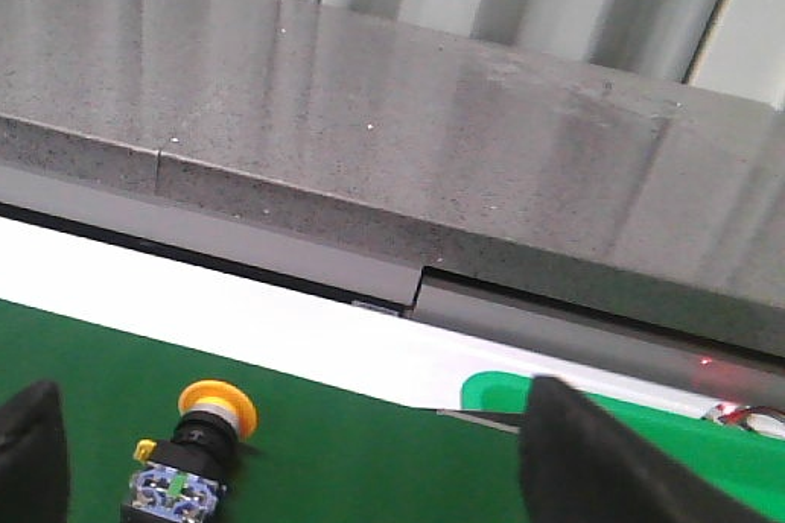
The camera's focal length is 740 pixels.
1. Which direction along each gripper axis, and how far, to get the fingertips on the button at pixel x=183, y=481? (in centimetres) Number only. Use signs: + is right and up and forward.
[-5, -13, 15]
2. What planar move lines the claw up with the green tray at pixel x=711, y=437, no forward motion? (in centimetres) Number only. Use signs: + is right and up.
[26, -22]
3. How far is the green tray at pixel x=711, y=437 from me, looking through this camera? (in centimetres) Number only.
47
